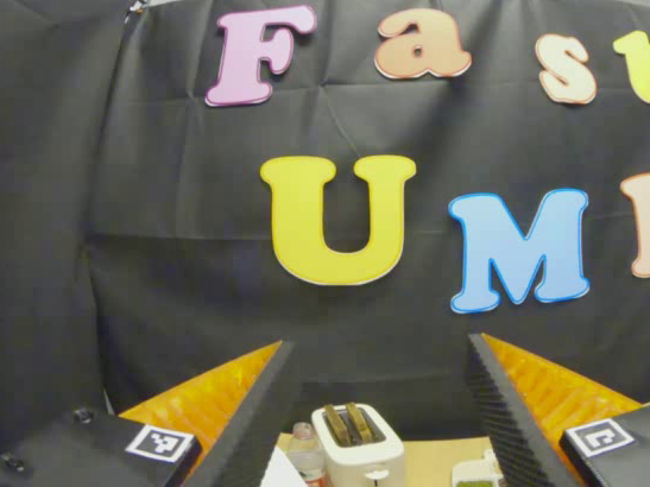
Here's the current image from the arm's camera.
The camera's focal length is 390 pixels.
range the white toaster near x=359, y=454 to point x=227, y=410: 0.635 meters.
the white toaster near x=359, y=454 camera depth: 0.610 meters.
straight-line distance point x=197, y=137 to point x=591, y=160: 1.040 meters.
